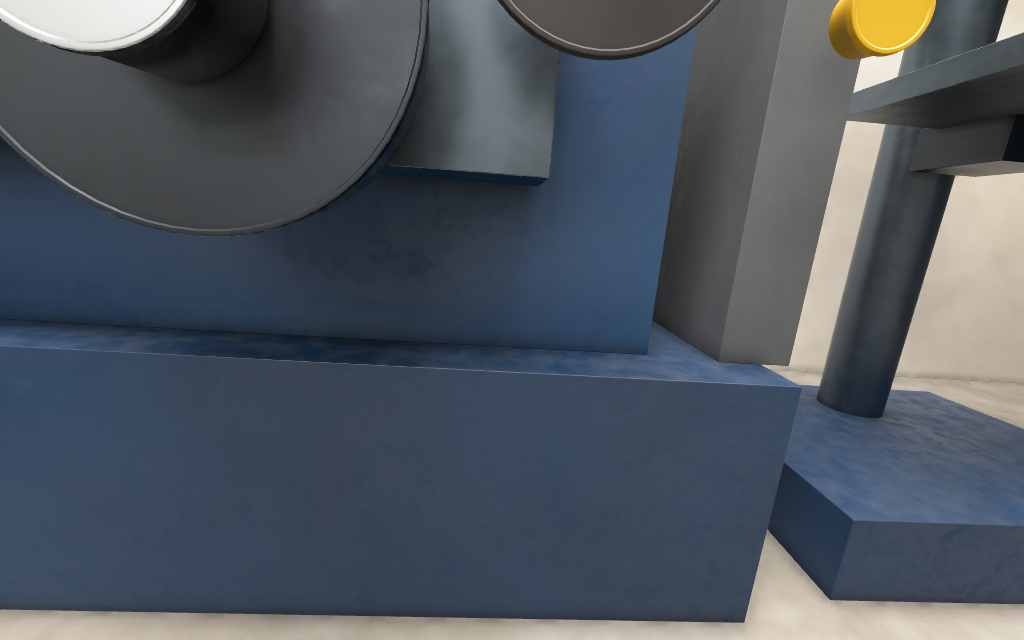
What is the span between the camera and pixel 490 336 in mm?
723

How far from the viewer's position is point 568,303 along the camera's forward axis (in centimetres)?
71.5

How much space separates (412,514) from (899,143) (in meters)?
1.48

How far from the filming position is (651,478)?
2.179ft

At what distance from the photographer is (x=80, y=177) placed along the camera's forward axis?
15.79 inches

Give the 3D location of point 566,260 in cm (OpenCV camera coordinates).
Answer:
(9.1, -10.0, 69.8)

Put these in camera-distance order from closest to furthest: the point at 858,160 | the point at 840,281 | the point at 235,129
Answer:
the point at 235,129
the point at 858,160
the point at 840,281

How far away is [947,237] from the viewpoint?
6.833 feet

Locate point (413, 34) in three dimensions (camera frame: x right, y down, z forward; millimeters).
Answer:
(-91, -264, 385)

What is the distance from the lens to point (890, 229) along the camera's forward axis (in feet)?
3.69

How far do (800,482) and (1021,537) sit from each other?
0.36 meters

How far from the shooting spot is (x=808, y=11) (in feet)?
2.00

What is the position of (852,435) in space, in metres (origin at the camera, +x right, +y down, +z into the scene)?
(0.899, 0.305, 1.100)

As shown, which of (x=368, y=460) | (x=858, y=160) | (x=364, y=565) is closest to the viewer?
(x=368, y=460)

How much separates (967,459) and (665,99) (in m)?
1.17

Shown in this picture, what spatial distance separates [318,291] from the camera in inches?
27.26

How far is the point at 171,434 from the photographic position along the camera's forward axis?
61.3 centimetres

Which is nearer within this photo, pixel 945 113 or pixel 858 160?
pixel 945 113

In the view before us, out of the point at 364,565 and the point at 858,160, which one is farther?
the point at 858,160

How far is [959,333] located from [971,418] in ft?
4.47

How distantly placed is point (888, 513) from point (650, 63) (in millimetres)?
918

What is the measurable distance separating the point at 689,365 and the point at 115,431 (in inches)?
34.90
